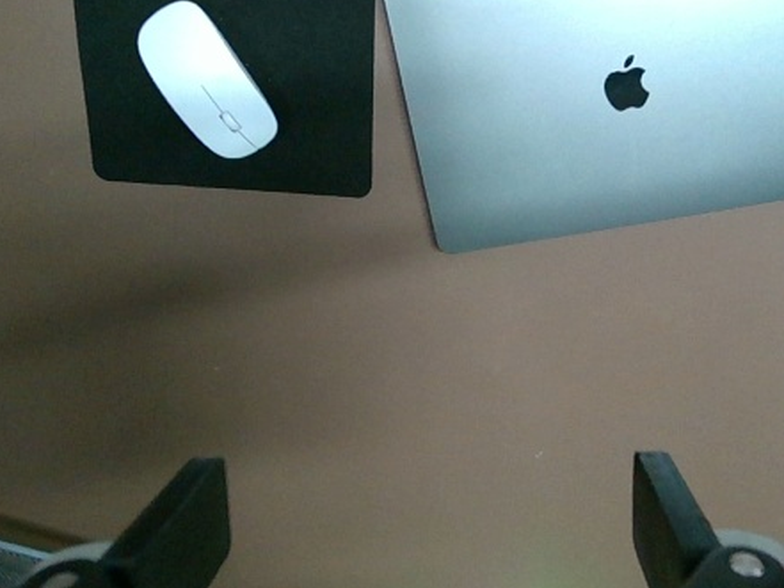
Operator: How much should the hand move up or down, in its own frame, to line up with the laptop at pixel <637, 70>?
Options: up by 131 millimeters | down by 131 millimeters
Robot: up by 131 millimeters
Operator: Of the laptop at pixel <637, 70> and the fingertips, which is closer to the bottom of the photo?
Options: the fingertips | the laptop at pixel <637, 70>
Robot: the fingertips
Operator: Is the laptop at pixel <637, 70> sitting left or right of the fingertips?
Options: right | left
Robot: right
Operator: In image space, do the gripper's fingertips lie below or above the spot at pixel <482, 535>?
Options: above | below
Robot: above
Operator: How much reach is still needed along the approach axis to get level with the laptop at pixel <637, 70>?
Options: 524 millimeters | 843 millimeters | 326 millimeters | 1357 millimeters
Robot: 326 millimeters
